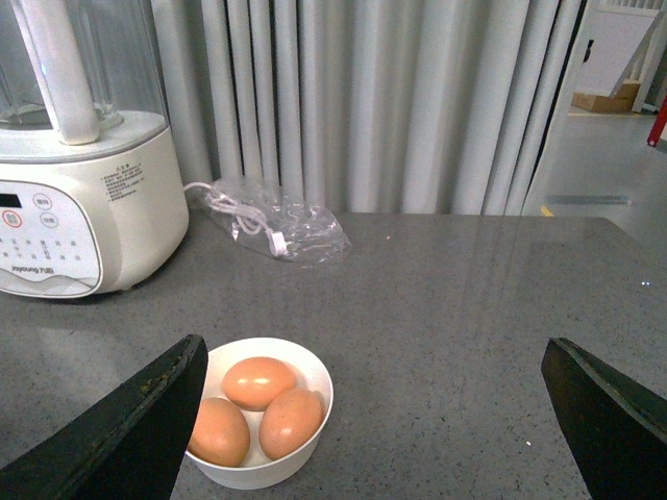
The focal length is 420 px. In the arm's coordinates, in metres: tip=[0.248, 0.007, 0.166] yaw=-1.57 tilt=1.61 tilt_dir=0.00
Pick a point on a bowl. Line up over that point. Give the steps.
Bowl: pixel (255, 417)
Going straight down, the gripper lands: below the image
Gap right in the image ≈ -0.073 m
Gap up in the image ≈ 0.150 m
Image right, in the arm's axes = (cos(yaw), sin(yaw)) = (cos(-1.57), sin(-1.57)) = (0.001, -1.000)
Image up, in the arm's axes = (-sin(yaw), cos(yaw)) = (1.000, 0.001)
Move = gap right × image right + gap up × image up = -0.073 × (0.001, -1.000) + 0.150 × (1.000, 0.001) = (0.150, 0.073) m
New position = tip + move = (0.248, 0.007) + (0.150, 0.073) = (0.398, 0.080) m
Distance to move = √(0.150² + 0.073²) = 0.167 m
Already lined up (within 0.02 m)? 0.167 ≥ 0.02, so no
